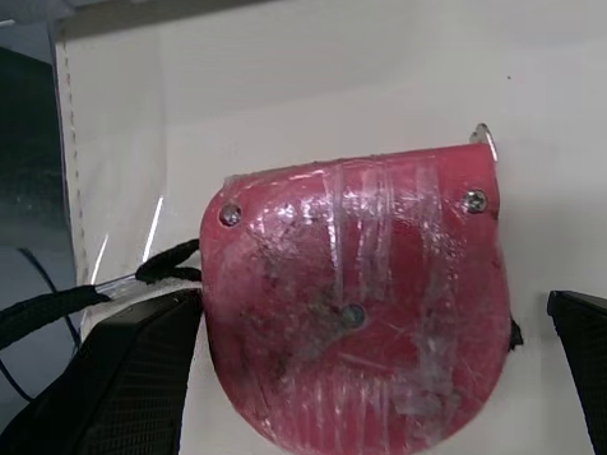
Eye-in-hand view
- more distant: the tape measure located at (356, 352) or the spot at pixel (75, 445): The tape measure located at (356, 352).
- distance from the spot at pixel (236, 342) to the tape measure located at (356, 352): 2 cm.
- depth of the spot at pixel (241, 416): 10 cm.
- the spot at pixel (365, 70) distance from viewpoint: 11 cm.
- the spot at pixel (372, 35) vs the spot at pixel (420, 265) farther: The spot at pixel (372, 35).
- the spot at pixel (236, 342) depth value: 9 cm.
